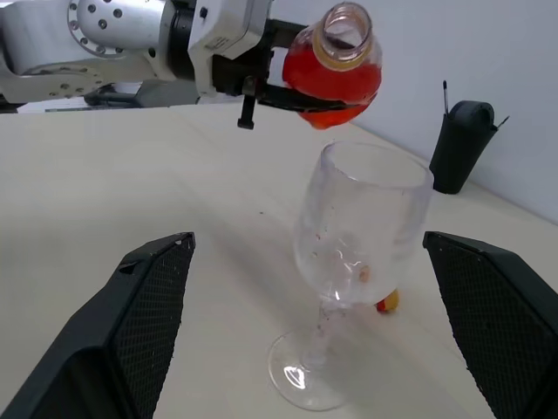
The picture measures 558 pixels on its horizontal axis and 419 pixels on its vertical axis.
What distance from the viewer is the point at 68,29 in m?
0.224

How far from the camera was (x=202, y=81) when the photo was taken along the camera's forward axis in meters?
0.240

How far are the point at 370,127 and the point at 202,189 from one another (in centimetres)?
45.2

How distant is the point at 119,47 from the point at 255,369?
24.7 cm

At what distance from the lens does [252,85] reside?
9.36 inches

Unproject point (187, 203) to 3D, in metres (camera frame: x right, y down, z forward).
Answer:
(-0.113, -0.006, 0.423)

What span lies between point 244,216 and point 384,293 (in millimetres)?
251

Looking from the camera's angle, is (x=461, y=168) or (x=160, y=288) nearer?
(x=160, y=288)

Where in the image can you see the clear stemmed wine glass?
[353, 262]

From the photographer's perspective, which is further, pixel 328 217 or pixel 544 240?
pixel 544 240

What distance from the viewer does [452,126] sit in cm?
52.8

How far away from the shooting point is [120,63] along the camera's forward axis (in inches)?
9.37

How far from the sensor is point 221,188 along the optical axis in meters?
0.467

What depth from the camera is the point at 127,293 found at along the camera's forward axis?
0.219 ft

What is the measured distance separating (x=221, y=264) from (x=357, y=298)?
0.184 metres

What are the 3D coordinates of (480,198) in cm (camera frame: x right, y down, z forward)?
(33.2, -1.7, 57.3)

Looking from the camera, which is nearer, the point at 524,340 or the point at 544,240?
the point at 524,340

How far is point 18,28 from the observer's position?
0.731ft
